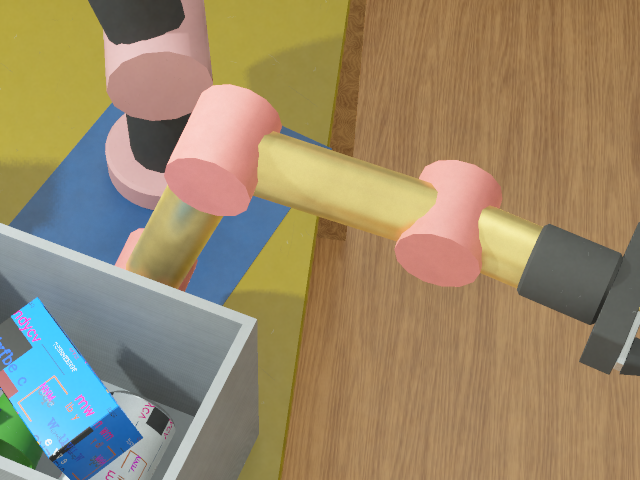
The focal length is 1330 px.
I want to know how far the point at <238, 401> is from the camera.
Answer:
Roughly 1.14 m
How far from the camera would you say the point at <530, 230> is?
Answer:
Roughly 1.03 m
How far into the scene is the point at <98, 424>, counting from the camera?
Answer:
Roughly 1.08 m
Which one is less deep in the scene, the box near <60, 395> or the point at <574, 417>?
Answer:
The box near <60, 395>
